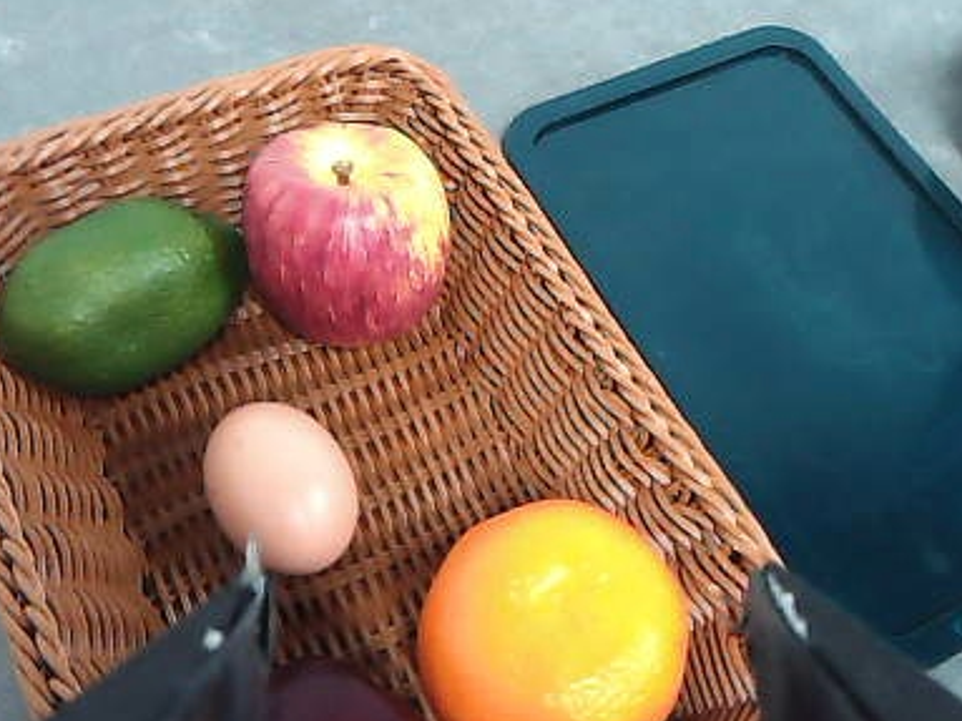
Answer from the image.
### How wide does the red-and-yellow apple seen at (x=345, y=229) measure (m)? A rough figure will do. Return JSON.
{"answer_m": 0.07}

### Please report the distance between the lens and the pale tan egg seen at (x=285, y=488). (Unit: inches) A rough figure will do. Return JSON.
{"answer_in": 14}

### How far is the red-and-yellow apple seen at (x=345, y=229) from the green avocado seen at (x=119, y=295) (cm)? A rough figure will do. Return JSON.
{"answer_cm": 7}

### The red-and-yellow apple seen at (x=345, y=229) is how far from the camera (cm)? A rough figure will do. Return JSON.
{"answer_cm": 36}

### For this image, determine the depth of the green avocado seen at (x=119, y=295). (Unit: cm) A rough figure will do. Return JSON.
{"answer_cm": 36}

